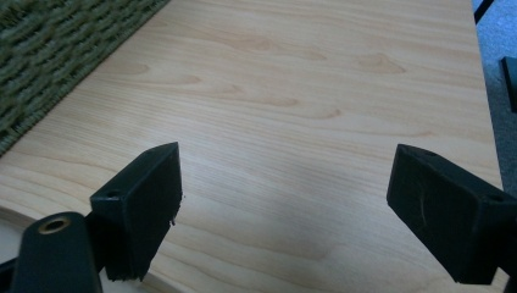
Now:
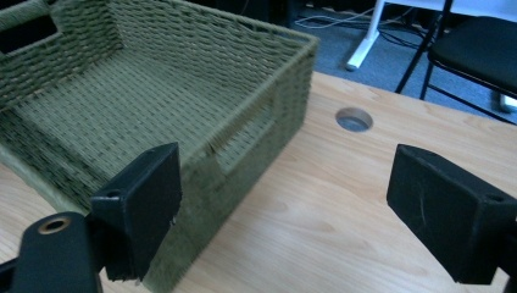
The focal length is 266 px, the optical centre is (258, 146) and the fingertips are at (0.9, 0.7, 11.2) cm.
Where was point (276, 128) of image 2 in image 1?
out of view
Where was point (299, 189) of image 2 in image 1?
[165, 50]
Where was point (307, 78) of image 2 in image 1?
out of view
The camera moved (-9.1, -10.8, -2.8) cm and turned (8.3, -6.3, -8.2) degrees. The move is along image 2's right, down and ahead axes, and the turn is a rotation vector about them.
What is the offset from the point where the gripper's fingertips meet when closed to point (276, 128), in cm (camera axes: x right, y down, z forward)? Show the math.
Match in image 1: out of view, so can't triangulate
Depth by eye ≈ 27.5 cm
Right of the camera = (x - centre x) × depth / focal length = (276 - 258) × 27.5 / 266 = 1.9 cm
Down from the camera = (y - centre y) × depth / focal length = (128 - 146) × 27.5 / 266 = -1.9 cm
From the fingertips = (right, down, depth) - fingertips = (1.9, -1.9, 27.5) - (0.9, 0.7, 11.2) = (1.0, -2.6, 16.3) cm
If I closed now, would that point be between the fingertips? no
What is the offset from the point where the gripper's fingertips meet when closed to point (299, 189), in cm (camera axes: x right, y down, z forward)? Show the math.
Match in image 1: (165, 50)
Lens distortion: small
Without the rotation = (165, 50) rotated by (-8.3, 6.3, 8.2) degrees = (211, 84)
Parallax in y = 84 - 189 = -105 px
Pixels from centre = 84 - 146 = -62 px
Depth = (focal length × move down - pixels from centre × move ahead) / parallax = (266 × (-10.8) - (-62) × (-2.8)) / (-105) = (-2872.8 - 173.6) / (-105) = -3046.4 / (-105) = 29.0 cm
Right of the camera = (x - centre x) × depth / focal length = (299 - 258) × 29.0 / 266 = 4.5 cm
Down from the camera = (y - centre y) × depth / focal length = (189 - 146) × 29.0 / 266 = 4.7 cm
From the fingertips = (right, down, depth) - fingertips = (4.5, 4.7, 29.0) - (0.9, 0.7, 11.2) = (3.6, 4.0, 17.8) cm
If I closed now, would that point be between the fingertips? no
